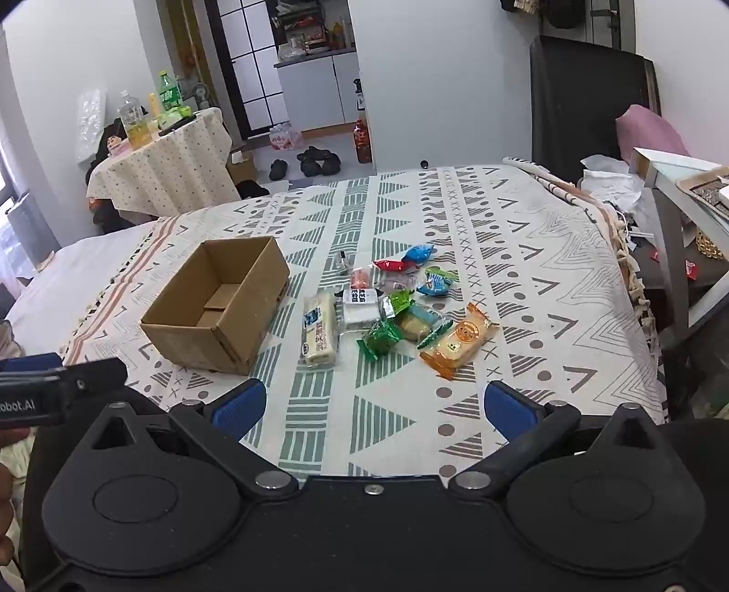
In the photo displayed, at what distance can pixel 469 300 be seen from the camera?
0.469 meters

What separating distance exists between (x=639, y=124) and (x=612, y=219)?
12.86 inches

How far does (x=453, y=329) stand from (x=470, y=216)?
31.0 centimetres

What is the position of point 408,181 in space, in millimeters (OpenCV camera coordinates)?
(81, -280, 774)

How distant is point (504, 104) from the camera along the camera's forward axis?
1431 millimetres

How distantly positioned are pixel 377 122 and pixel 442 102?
351 mm

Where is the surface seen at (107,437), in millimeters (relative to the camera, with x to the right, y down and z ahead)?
(-70, 37, 64)

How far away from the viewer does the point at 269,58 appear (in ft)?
8.427

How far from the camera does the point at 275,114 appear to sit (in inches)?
118.52

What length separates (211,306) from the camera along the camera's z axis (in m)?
0.533

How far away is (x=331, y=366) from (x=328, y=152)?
2.088 metres

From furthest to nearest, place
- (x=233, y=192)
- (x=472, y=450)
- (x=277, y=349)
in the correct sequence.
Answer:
1. (x=233, y=192)
2. (x=277, y=349)
3. (x=472, y=450)

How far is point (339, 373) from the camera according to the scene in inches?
16.24

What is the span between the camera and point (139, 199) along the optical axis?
0.941m

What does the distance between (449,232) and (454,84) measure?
125.7 centimetres

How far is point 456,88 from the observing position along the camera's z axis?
141.4cm

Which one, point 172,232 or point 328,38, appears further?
point 328,38

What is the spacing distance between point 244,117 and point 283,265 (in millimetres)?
3340

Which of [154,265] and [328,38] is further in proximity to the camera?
[328,38]

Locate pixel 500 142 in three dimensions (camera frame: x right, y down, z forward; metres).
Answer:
(0.670, -0.834, 1.583)

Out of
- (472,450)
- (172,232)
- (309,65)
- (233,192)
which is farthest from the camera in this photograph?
(309,65)

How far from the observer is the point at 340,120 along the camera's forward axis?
2621 mm
